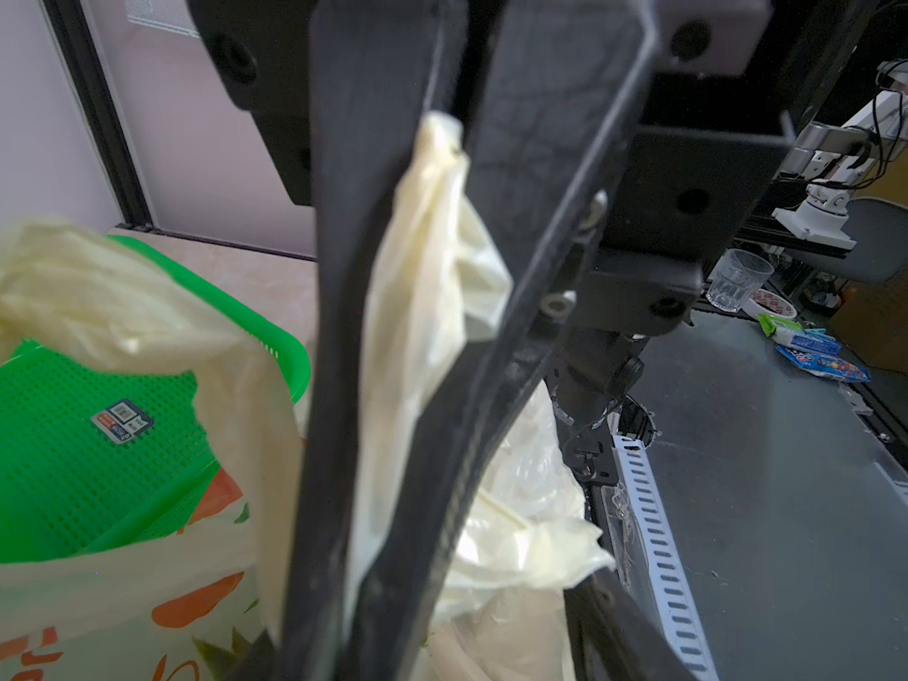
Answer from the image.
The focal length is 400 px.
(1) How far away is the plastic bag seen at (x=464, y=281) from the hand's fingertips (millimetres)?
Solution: Approximately 75 mm.
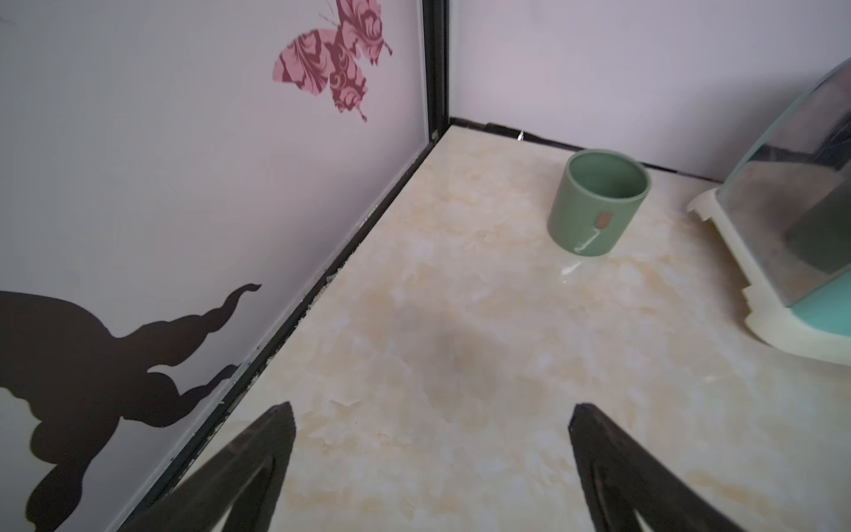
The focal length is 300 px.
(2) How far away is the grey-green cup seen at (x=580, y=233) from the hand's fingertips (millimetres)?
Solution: Approximately 280 mm.
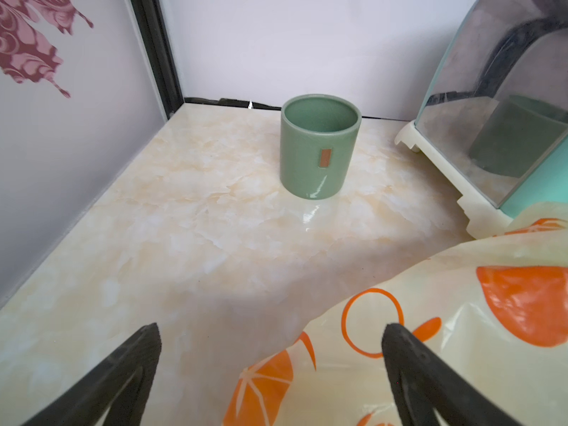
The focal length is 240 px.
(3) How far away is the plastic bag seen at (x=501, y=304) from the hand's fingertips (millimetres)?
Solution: Approximately 112 mm.
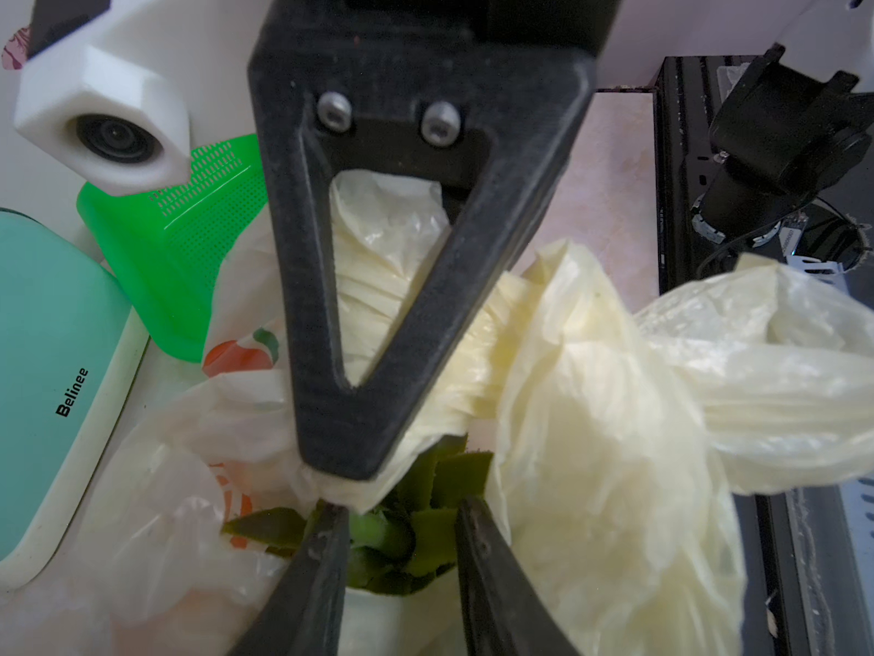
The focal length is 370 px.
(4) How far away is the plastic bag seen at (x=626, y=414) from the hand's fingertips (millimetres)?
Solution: Approximately 59 mm.
